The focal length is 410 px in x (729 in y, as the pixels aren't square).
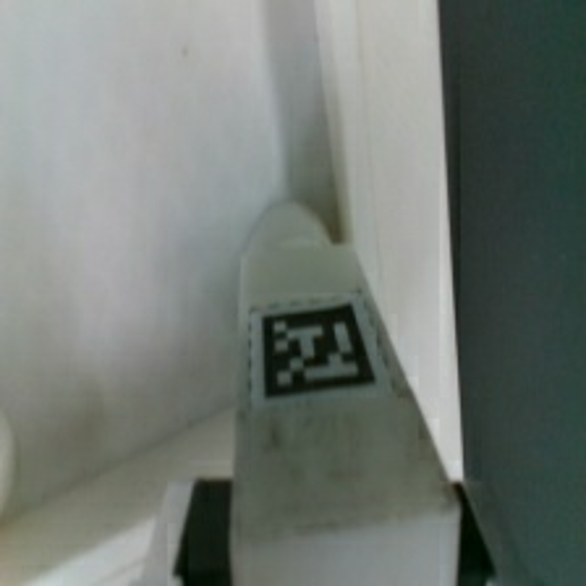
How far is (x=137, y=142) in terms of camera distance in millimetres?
128

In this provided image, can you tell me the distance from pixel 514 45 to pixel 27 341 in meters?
0.17

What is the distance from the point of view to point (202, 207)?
13.4 centimetres

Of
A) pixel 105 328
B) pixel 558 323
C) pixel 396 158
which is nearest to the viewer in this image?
pixel 396 158

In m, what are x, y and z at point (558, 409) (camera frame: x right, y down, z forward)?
(0.109, 0.029, 0.174)

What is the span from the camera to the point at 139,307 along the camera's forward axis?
0.14 metres

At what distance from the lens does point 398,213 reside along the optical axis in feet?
0.38

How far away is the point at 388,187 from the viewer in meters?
0.12

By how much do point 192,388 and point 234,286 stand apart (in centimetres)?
2.6

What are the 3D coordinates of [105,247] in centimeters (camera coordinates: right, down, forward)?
(-6.1, -0.7, 13.2)

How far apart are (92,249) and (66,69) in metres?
0.03

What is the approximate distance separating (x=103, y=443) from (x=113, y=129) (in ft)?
0.20

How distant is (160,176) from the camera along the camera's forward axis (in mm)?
130

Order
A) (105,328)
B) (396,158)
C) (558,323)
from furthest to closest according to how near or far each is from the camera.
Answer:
1. (558,323)
2. (105,328)
3. (396,158)

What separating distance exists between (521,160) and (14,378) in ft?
0.59

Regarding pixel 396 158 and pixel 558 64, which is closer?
pixel 396 158

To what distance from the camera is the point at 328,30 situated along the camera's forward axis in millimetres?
107

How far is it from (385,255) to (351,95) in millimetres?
28

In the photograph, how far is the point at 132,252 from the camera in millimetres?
134

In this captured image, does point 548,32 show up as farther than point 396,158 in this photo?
Yes

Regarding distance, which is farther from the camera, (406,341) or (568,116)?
(568,116)

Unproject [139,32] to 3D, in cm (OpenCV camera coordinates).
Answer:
(-4.6, -4.2, 12.2)

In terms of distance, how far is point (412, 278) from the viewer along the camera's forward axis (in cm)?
12.2
